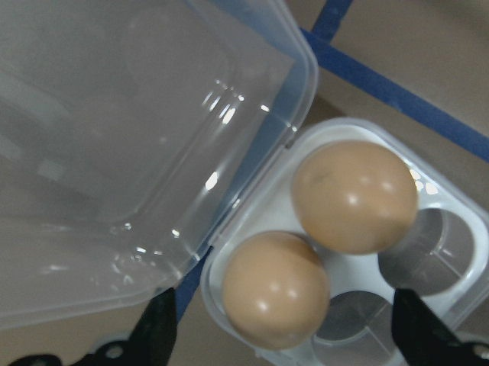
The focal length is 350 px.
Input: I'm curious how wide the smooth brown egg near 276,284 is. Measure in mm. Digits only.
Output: 39
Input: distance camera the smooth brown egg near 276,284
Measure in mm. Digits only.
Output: 121
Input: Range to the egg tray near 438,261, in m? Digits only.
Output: 0.164
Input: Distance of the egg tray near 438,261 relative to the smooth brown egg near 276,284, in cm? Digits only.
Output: 9.0
